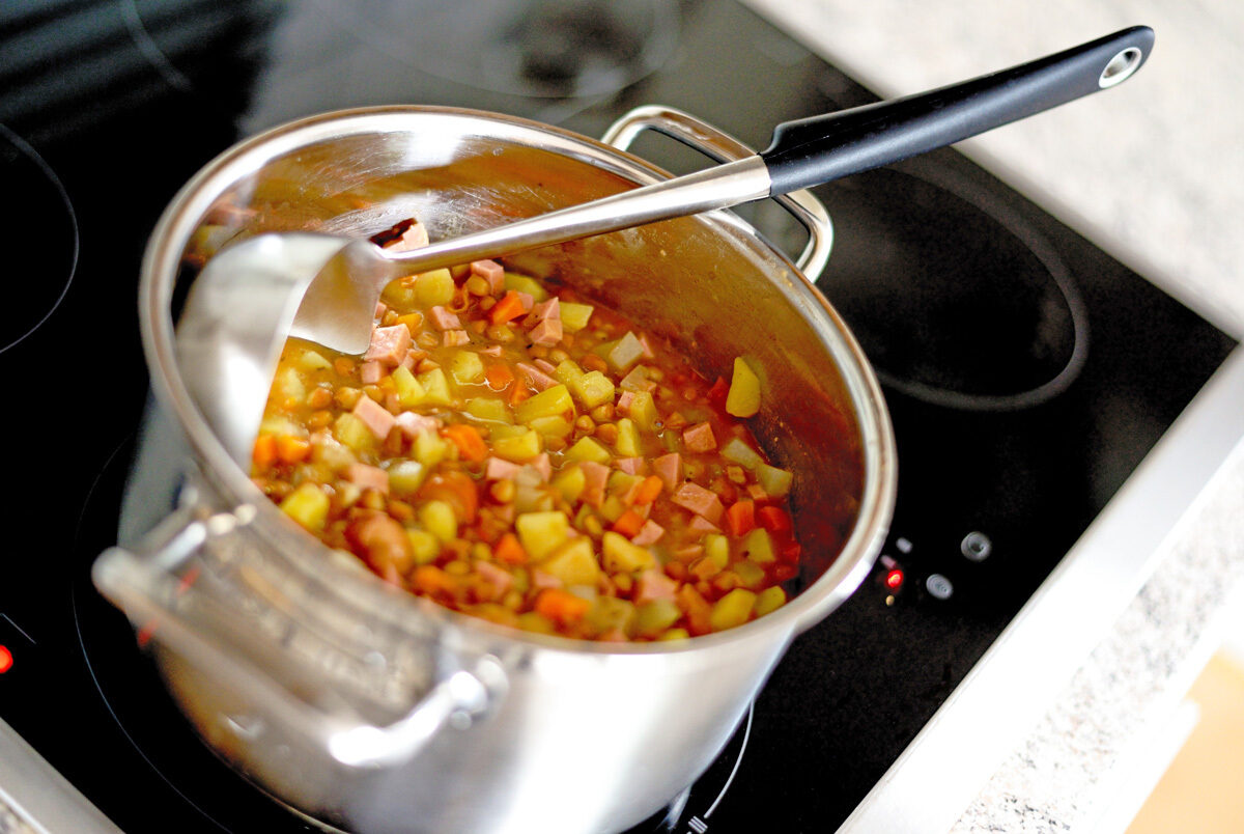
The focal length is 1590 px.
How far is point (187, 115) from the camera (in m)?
0.573
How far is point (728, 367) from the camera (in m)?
0.567
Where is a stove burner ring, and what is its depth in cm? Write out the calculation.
Position in the image: (957, 294)
Endpoints: (835, 185), (1066, 388)
Size in the image = sqrt((1066 - 835)^2 + (388 - 185)^2) = 308 px
Real size ≈ 12.0 cm
Depth = focal length * real size / size in the image = 1590 * 12.0 / 308 = 61.9 cm
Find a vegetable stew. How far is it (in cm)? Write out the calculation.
Position in the image: (531, 463)
Endpoints: (274, 381), (796, 546)
Size in the image = sqrt((796 - 274)^2 + (546 - 381)^2) = 547 px
Real size ≈ 17.6 cm
Depth = focal length * real size / size in the image = 1590 * 17.6 / 547 = 51.2 cm
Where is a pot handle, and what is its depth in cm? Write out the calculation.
Position in the image: (256, 664)
Endpoints: (95, 559), (461, 727)
Size in the image = sqrt((461 - 95)^2 + (727 - 559)^2) = 403 px
Real size ≈ 9.5 cm
Depth = focal length * real size / size in the image = 1590 * 9.5 / 403 = 37.5 cm
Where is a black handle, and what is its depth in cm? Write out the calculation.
Position in the image: (946, 112)
Endpoints: (767, 164), (1152, 45)
Size in the image = sqrt((1152 - 767)^2 + (164 - 45)^2) = 403 px
Real size ≈ 12.4 cm
Depth = focal length * real size / size in the image = 1590 * 12.4 / 403 = 48.9 cm
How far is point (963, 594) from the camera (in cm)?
53.0
